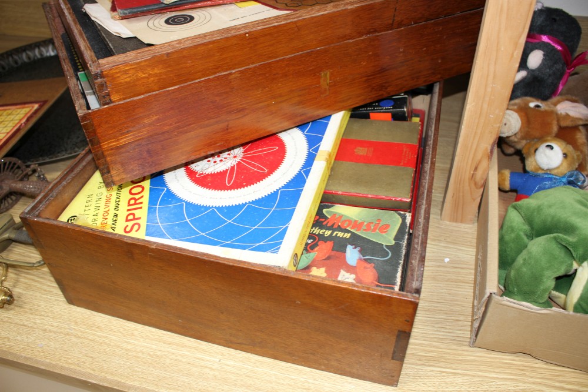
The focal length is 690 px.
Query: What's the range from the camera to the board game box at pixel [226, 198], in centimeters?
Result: The depth is 89.2 centimeters.
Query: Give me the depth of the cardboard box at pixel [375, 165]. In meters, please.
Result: Estimated at 0.956 meters.
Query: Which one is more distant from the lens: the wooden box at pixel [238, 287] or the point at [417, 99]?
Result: The more distant is the point at [417, 99].
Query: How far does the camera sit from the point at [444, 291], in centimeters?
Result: The depth is 93.3 centimeters.
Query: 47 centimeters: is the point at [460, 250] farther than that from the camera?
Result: Yes.
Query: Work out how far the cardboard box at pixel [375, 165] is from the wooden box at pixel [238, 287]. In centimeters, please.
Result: About 29.0 centimeters, straight-line.
